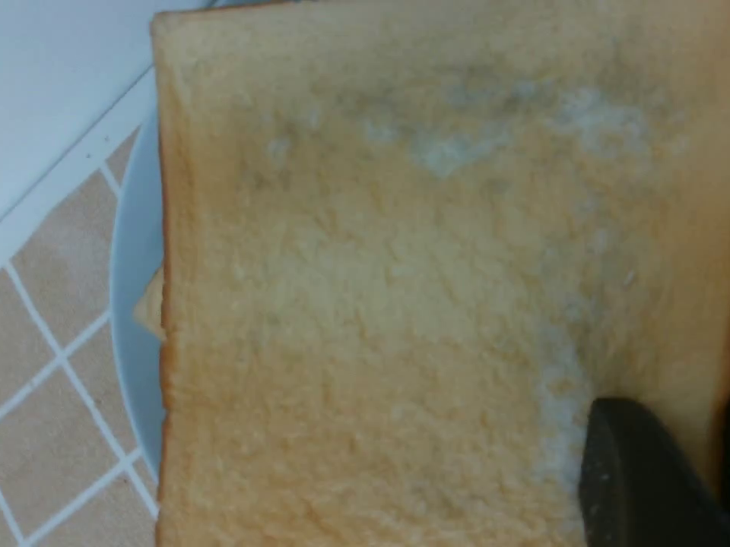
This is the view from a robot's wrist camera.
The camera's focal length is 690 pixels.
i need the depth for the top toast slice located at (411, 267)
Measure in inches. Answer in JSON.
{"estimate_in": 4}
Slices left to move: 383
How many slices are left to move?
There are 383 slices left to move.
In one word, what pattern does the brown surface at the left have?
Tiled
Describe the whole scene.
A large square slice of bread, with pale and greyish patches on it, fills most of the view, and a dark gripper finger is against it at the lower right. Behind it is part of a pale bluish plate with the corner of another light brown piece showing. The surface at the left is brown with white lines like tiles, and something white is at the top left.
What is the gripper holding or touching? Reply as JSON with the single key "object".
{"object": "slice of bread"}
